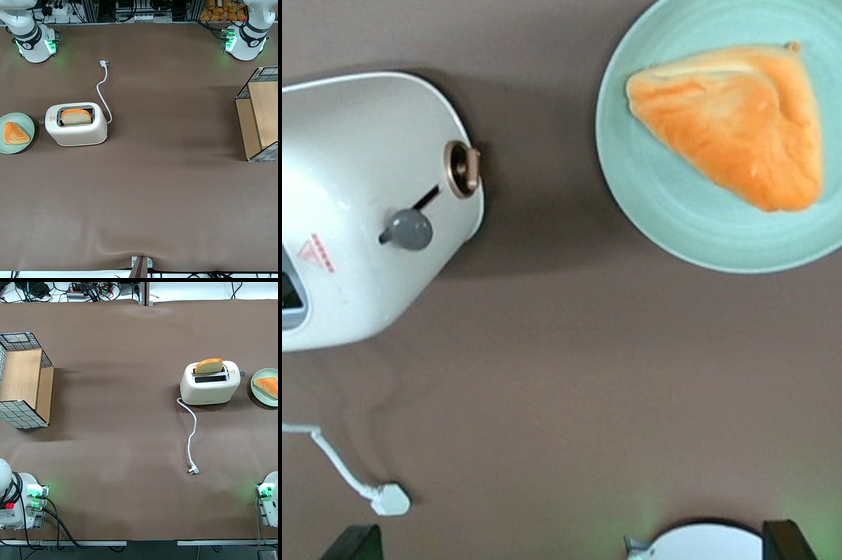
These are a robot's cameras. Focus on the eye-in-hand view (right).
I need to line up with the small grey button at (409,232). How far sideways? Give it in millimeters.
left by 105mm
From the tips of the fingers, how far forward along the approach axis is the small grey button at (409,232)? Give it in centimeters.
20.1cm
